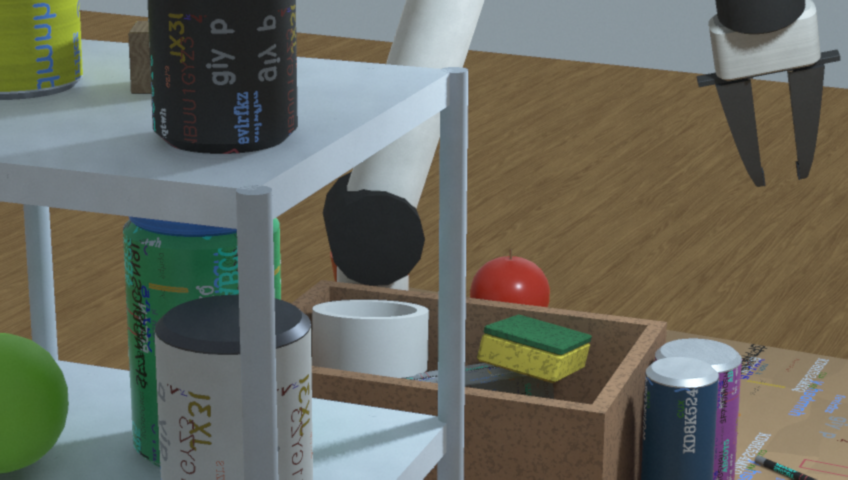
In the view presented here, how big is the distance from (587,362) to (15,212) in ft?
10.864

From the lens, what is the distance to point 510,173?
4960 mm

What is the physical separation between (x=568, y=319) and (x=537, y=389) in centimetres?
7.3

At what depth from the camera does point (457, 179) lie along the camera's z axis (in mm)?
989

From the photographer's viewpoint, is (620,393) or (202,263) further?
(620,393)

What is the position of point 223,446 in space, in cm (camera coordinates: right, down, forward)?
(-9.3, 9.6, 85.5)

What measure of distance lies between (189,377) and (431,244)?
3508 millimetres

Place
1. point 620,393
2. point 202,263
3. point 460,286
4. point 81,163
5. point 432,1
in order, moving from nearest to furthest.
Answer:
point 81,163 → point 202,263 → point 460,286 → point 620,393 → point 432,1

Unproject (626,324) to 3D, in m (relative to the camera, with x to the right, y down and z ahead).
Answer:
(0.162, 0.068, 1.471)

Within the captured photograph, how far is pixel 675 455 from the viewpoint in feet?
4.387

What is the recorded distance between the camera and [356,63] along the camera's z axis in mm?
993

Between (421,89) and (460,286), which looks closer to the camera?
(421,89)

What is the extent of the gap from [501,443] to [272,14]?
1.962 feet

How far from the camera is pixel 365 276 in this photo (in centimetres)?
158.6

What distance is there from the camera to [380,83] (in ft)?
3.104

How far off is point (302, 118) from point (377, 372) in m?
0.597

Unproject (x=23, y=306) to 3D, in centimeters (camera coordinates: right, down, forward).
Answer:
(-85.6, 14.2, 392.6)

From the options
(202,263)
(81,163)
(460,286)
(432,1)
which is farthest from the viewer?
(432,1)

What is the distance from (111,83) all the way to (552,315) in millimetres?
625

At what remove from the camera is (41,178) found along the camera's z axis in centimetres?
78.9

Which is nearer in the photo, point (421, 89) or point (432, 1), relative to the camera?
point (421, 89)

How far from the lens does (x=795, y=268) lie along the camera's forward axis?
4.194 m

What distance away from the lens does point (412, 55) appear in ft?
5.088
